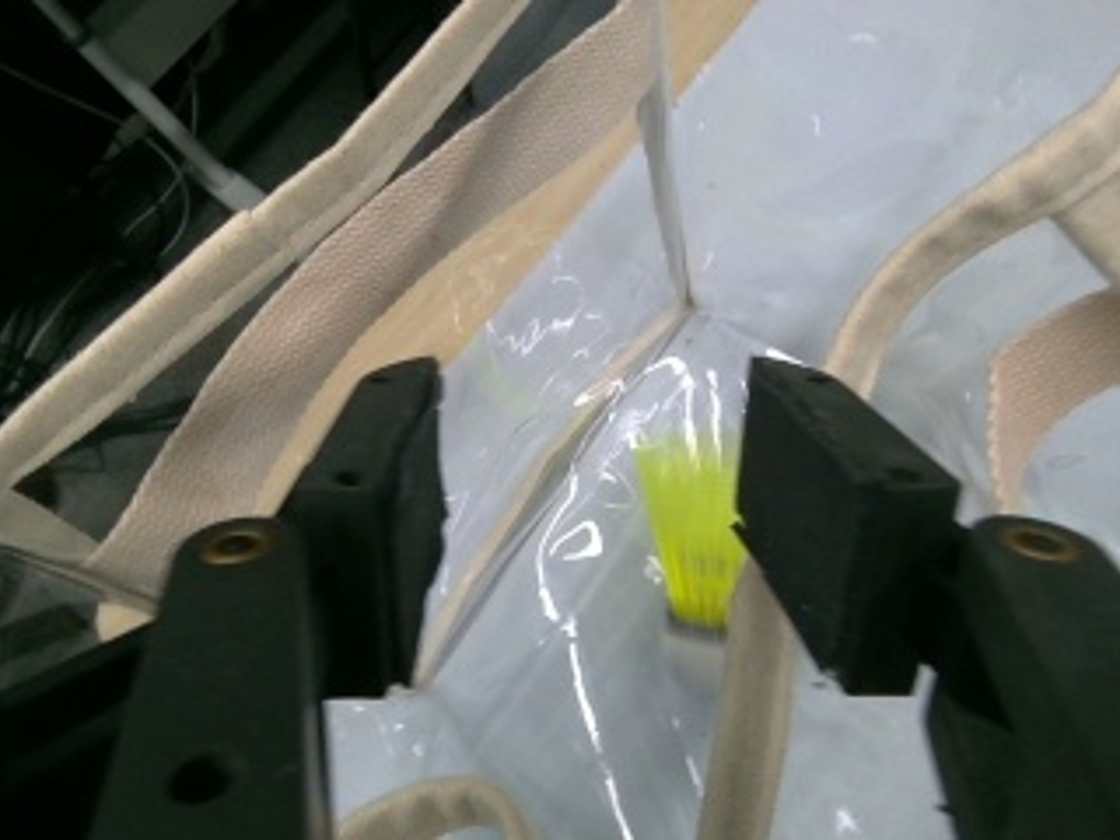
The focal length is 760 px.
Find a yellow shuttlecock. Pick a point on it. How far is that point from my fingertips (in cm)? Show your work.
Where the fingertips would meet: pixel (610, 433), depth ≈ 11.2 cm
Yellow shuttlecock: pixel (687, 470), depth ≈ 30.1 cm
Forward = object depth − fingertip depth = 30.1 − 11.2 = 18.9 cm
Right of the fingertips ≈ 4.7 cm
Down from the fingertips ≈ 1.8 cm
Total distance = √(forward² + right² + down²) = √(18.9² + 4.7² + 1.8²) = 19.6 cm
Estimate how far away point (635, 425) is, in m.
0.317
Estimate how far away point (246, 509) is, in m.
0.178
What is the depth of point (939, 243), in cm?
11.5
